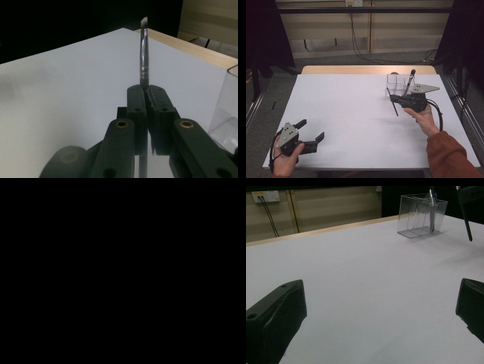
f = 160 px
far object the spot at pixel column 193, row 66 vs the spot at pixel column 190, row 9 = the spot at pixel column 190, row 9
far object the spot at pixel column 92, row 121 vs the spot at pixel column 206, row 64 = the spot at pixel column 206, row 64
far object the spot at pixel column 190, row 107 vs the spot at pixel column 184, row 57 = the spot at pixel column 184, row 57
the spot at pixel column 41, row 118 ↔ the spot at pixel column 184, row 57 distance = 32.5 centimetres
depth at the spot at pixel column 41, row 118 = 28.2 centimetres
